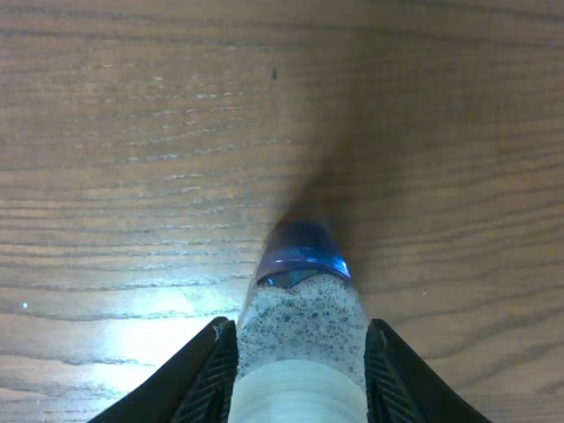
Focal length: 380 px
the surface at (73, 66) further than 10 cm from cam yep
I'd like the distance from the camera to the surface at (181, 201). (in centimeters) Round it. about 20 cm
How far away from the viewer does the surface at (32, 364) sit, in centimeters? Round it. about 22 cm
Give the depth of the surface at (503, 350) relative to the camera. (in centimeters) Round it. about 21 cm
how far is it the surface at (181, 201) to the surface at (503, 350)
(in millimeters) about 198 mm
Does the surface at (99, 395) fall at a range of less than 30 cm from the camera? yep
